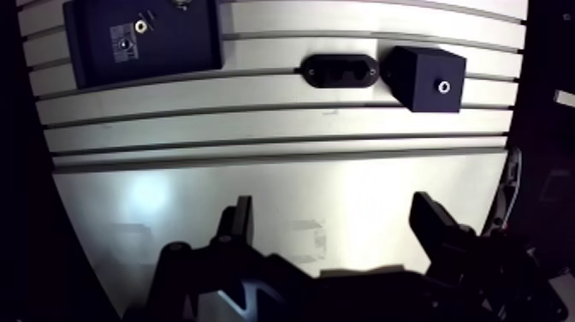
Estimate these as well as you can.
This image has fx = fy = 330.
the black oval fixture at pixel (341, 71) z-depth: 407mm
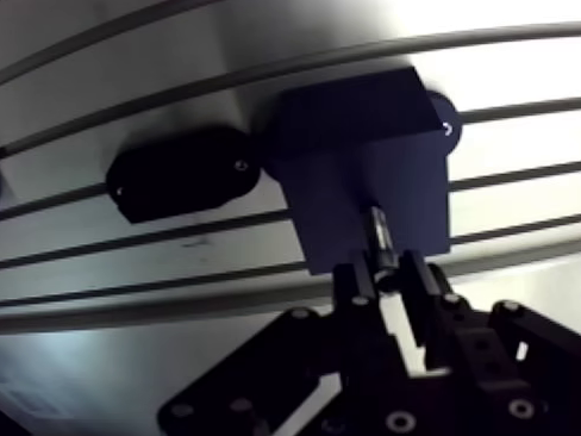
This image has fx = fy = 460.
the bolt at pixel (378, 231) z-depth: 189mm
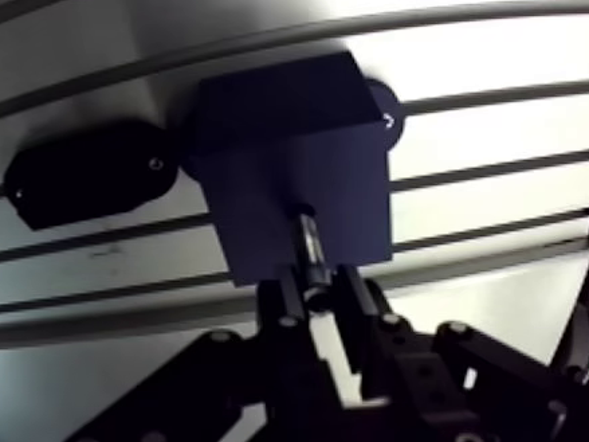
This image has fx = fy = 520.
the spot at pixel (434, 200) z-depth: 307mm
